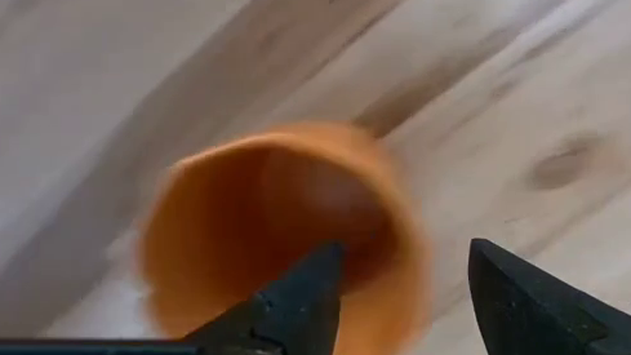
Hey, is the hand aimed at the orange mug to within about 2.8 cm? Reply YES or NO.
NO
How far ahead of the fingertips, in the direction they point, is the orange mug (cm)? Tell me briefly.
10.3 cm from the fingertips.
